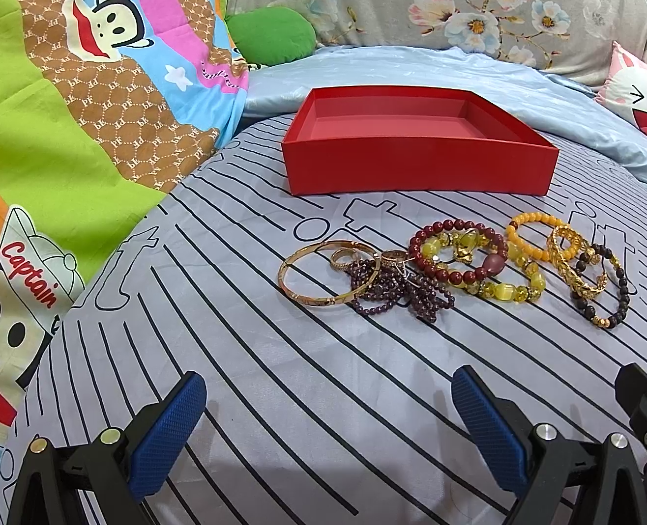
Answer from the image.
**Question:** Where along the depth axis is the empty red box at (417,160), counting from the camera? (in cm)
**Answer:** 22.1 centimetres

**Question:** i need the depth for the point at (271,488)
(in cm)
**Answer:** 9.7 centimetres

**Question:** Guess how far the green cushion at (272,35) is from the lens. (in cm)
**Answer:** 81.0 centimetres

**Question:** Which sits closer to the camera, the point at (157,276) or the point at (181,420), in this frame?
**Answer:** The point at (181,420)

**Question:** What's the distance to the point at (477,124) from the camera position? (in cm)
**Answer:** 35.7 centimetres

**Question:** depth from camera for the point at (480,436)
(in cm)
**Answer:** 7.7 centimetres

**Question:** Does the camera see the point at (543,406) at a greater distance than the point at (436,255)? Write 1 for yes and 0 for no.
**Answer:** 0

